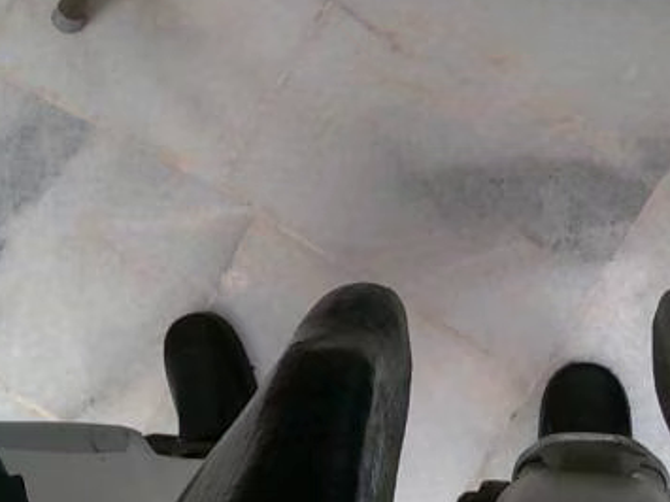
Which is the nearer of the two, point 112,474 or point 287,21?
point 112,474

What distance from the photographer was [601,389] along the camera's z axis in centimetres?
57.0

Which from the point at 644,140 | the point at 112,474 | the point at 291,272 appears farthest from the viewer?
the point at 291,272

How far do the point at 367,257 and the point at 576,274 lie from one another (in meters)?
0.176

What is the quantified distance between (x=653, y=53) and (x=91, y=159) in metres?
0.506

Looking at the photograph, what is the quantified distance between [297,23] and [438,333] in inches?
11.82

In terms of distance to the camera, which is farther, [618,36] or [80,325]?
[80,325]

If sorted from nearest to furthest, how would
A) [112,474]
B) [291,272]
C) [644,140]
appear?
[112,474], [644,140], [291,272]

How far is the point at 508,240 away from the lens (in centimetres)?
62.1

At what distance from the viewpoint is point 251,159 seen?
68.6 cm

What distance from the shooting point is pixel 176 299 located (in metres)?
0.694

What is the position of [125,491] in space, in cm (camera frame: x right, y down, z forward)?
(-11.1, 13.0, 42.4)

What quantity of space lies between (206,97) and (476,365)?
0.338 meters

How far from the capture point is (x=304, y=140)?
26.56 inches

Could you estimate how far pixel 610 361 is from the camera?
591 mm

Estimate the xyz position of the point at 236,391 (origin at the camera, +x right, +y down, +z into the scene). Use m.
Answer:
(-0.077, 0.114, 0.626)

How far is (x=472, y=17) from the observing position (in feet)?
2.110

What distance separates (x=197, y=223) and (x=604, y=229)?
1.159 ft

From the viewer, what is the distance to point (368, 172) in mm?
657

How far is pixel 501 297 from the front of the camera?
619 millimetres

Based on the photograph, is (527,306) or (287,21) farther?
(287,21)

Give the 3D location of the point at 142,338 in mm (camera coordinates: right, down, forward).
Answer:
(-168, 79, 700)

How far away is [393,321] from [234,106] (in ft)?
2.022
